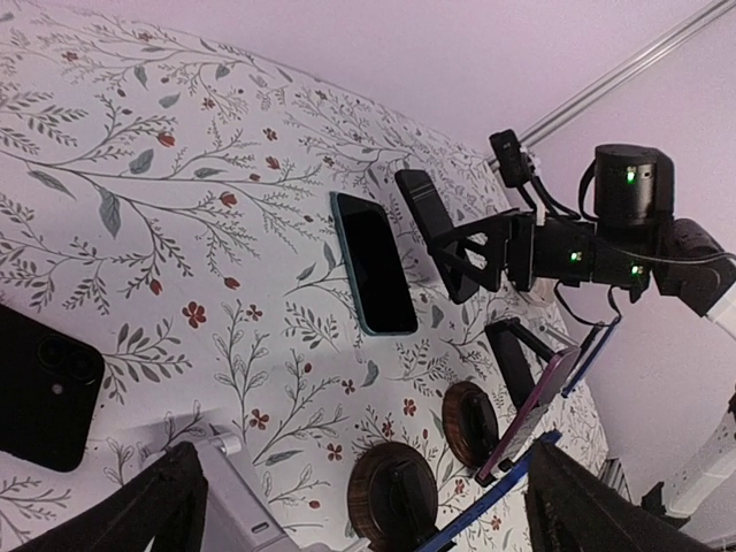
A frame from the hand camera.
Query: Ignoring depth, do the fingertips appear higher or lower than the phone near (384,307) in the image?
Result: Lower.
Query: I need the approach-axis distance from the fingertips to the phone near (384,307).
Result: 24.4 cm.
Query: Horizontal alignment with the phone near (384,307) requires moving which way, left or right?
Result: Right.
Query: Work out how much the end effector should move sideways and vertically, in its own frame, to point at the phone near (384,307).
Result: Right 1.7 cm, down 9.6 cm.
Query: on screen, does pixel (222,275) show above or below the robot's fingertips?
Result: Above.
